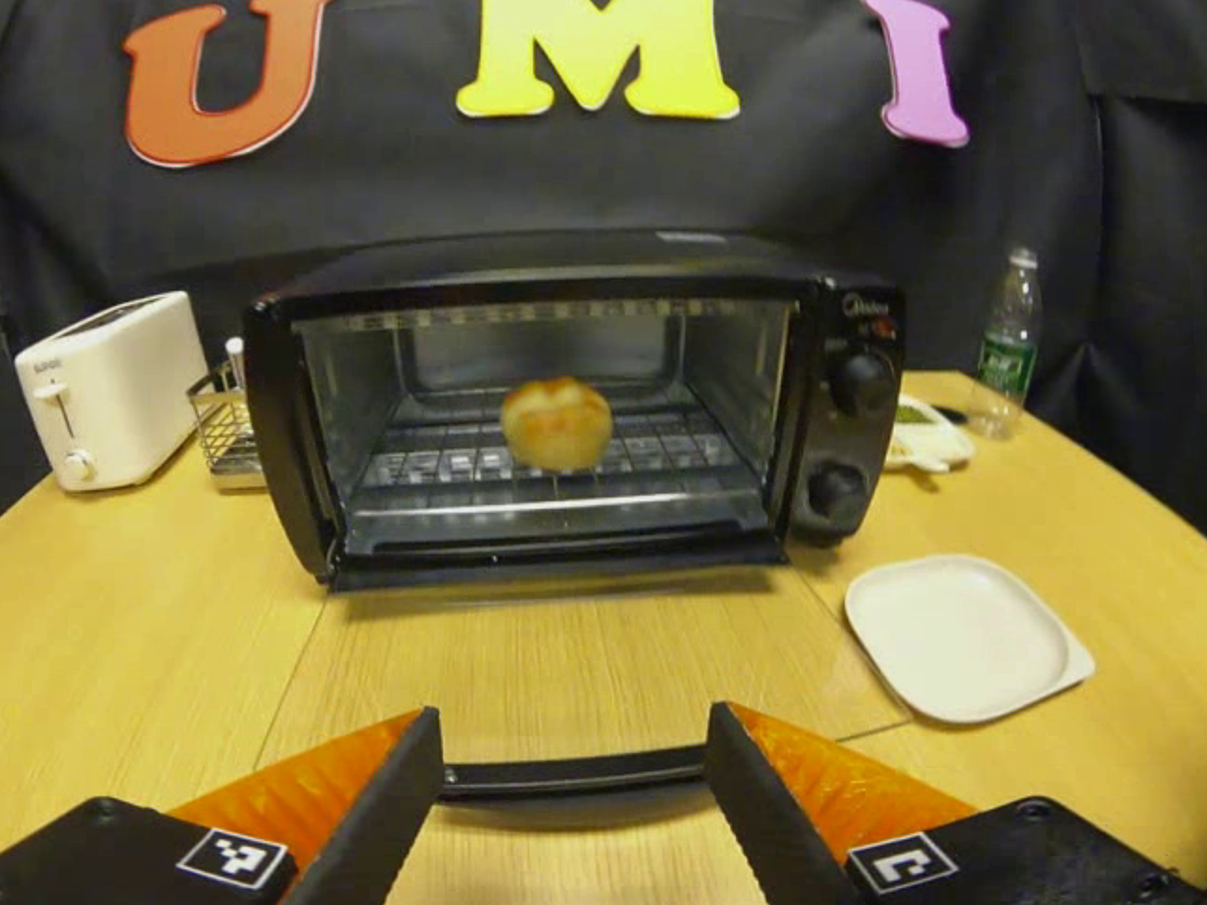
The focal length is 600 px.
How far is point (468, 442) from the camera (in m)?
0.430
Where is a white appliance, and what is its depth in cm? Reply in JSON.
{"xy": [115, 368], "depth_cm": 39.2}
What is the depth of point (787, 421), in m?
0.315
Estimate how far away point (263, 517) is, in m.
0.411
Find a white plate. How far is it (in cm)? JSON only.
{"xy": [975, 650], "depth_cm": 27.6}
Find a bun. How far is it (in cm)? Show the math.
Position in the image: (558, 415)
Opposite edges: (502, 425), (611, 425)
Apparent size = 611 - 502 = 109 px
Physical size ≈ 6.6 cm
Depth = focal length * physical size / apparent size = 600 * 6.6 / 109 = 36.3 cm
